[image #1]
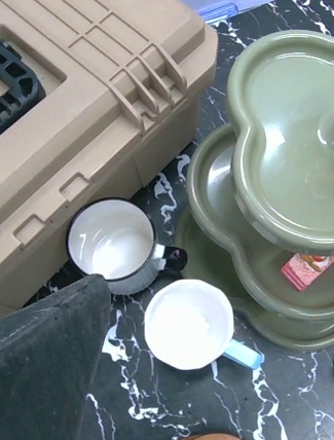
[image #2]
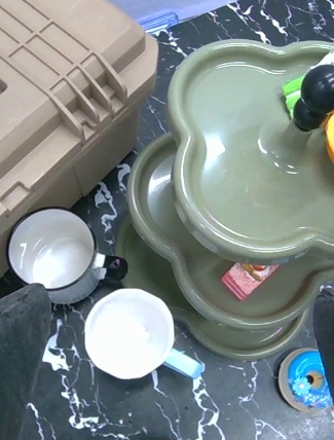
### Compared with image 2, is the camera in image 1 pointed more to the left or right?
left

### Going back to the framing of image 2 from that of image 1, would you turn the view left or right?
right

